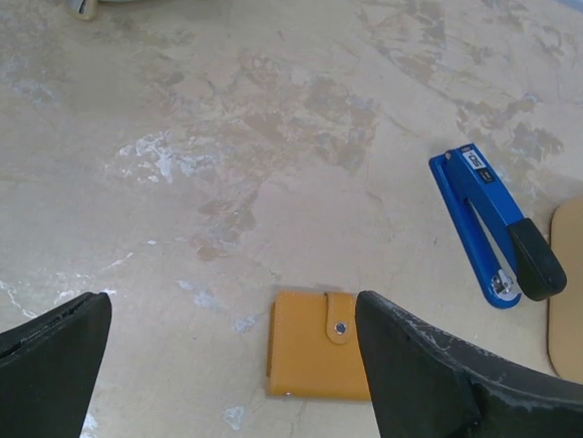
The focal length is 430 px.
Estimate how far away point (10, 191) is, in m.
0.326
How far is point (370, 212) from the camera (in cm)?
38.5
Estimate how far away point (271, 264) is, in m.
0.356
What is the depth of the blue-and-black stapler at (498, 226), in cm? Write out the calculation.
True size ≈ 14.0 cm
Edge pixels: (463, 146), (530, 298)
Size in the image = √((530 − 463)² + (298 − 146)²) = 166 px
Distance from the camera = focal length × true size / size in the image = 430 × 14.0 / 166 = 36.3 cm
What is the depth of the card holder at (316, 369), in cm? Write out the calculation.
True size ≈ 7.8 cm
Edge pixels: (318, 397), (320, 293)
Size in the image = √((320 − 318)² + (397 − 293)²) = 104 px
Distance from the camera = focal length × true size / size in the image = 430 × 7.8 / 104 = 32.2 cm
